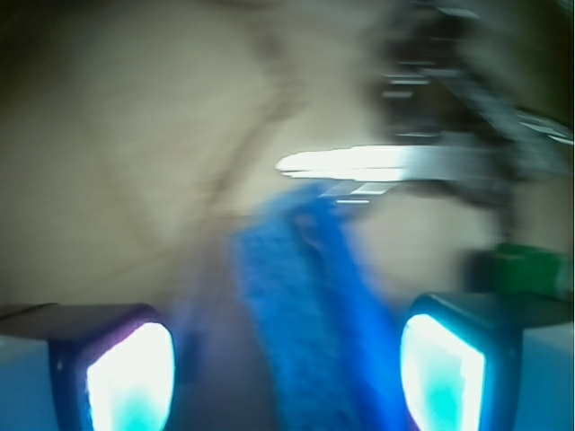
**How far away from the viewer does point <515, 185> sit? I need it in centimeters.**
9.0 centimeters

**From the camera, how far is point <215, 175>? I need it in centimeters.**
8.8 centimeters

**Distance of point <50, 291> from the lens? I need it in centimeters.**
8.1 centimeters

